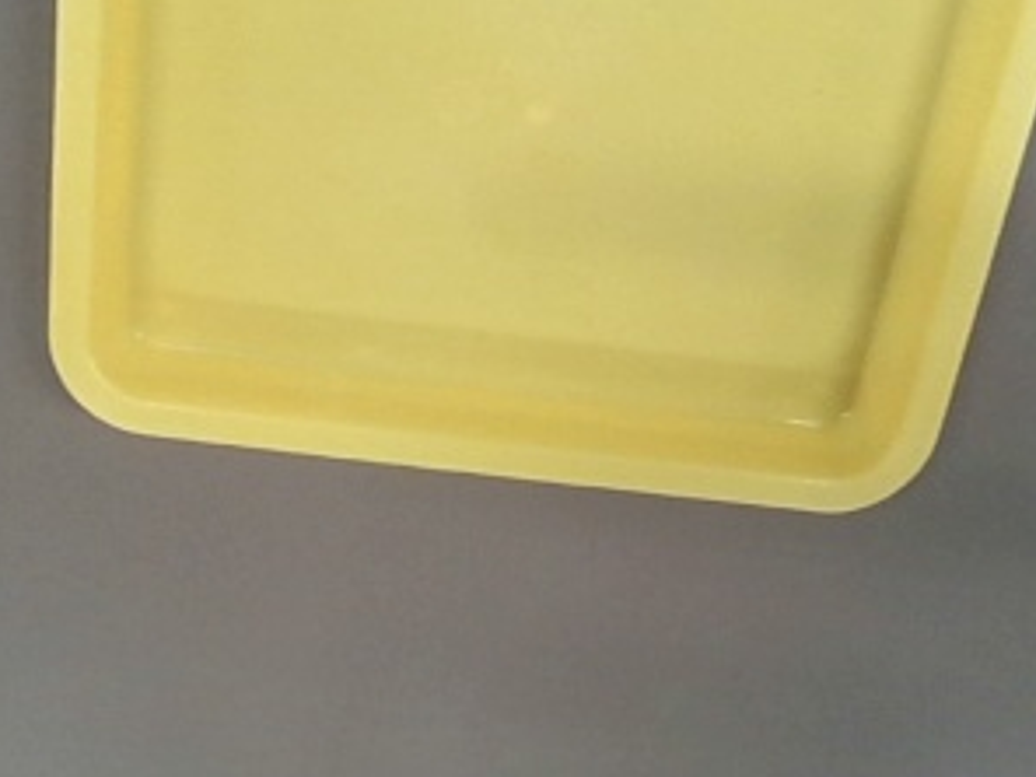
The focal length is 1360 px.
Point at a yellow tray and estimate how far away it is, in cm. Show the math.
Location: (117, 75)
Opposite edges: (58, 21), (1020, 167)
Apparent size = sqrt((1020 - 58)^2 + (167 - 21)^2) = 973 px
Actual size: about 33.3 cm
Depth = focal length * actual size / apparent size = 1360 * 33.3 / 973 = 46.5 cm
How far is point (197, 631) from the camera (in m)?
0.57
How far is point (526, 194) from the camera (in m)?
0.50
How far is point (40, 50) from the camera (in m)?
0.48
